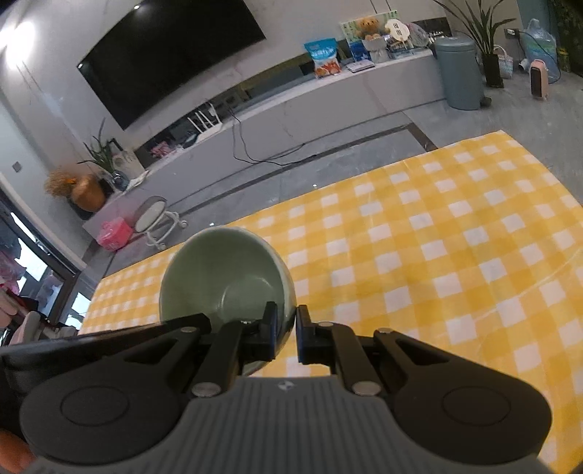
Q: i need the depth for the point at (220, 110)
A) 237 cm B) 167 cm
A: B
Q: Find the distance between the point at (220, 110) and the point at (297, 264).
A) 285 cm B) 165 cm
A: B
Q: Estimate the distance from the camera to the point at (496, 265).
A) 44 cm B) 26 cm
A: B
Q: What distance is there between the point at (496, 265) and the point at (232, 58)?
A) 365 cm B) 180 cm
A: B
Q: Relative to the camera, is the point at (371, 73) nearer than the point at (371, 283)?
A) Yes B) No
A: B
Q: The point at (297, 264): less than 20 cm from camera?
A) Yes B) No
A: B
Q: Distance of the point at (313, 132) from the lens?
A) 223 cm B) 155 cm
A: B
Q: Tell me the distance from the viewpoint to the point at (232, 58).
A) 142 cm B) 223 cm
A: A
